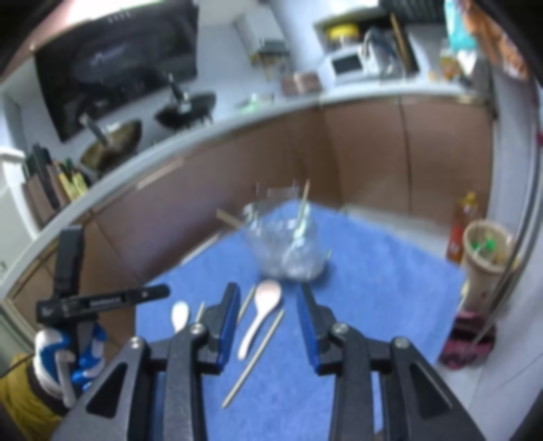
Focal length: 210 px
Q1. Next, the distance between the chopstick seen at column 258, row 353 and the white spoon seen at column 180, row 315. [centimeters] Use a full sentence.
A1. The Euclidean distance from the chopstick seen at column 258, row 353 to the white spoon seen at column 180, row 315 measures 20.1 cm.

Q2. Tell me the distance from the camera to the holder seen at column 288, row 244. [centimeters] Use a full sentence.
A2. The z-distance from the camera to the holder seen at column 288, row 244 is 34.9 cm.

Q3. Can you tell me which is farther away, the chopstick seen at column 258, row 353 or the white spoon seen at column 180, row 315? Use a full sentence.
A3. Comparing the white spoon seen at column 180, row 315 and the chopstick seen at column 258, row 353, the more distant object is the white spoon.

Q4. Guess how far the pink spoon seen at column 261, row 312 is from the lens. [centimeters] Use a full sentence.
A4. Measured from the camera, the pink spoon seen at column 261, row 312 is 35.3 cm away.

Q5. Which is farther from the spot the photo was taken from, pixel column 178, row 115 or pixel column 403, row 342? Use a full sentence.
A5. Between pixel column 178, row 115 and pixel column 403, row 342, the more distant from the lens is pixel column 178, row 115.

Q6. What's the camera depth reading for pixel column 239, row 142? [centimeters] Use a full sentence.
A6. The distance between the lens and pixel column 239, row 142 is 73.1 cm.

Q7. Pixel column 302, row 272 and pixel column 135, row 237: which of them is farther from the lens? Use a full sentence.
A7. Given pixel column 302, row 272 and pixel column 135, row 237, the farther one from the lens is pixel column 135, row 237.

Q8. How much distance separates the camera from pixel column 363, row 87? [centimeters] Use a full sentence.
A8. Pixel column 363, row 87 lies at roughly 72.7 cm from the camera.

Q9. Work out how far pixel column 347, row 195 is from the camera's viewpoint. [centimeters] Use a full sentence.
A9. Looking through the camera, pixel column 347, row 195 is about 123.5 cm away.

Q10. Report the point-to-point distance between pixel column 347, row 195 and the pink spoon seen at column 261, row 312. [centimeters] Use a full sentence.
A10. A straight line from pixel column 347, row 195 to the pink spoon seen at column 261, row 312 would be 109.3 cm long.

